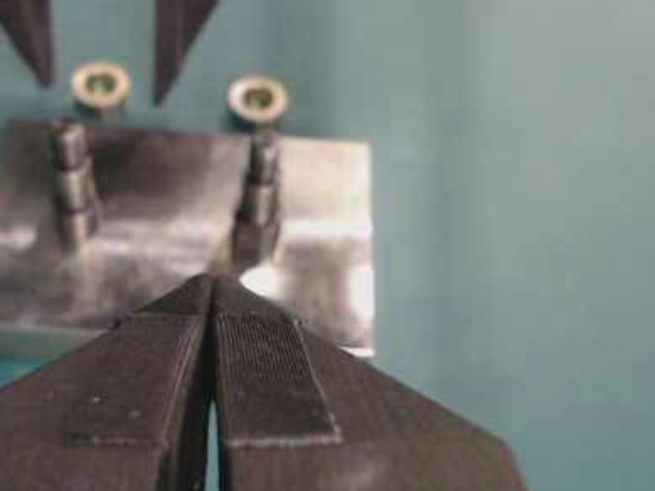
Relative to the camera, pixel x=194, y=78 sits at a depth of 48 centimeters.
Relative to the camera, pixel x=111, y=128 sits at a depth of 42 centimeters.
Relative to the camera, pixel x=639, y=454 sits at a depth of 40 centimeters.
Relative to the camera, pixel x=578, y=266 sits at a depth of 45 centimeters.
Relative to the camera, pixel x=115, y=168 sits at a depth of 41 centimeters.
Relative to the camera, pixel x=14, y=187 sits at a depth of 40 centimeters.
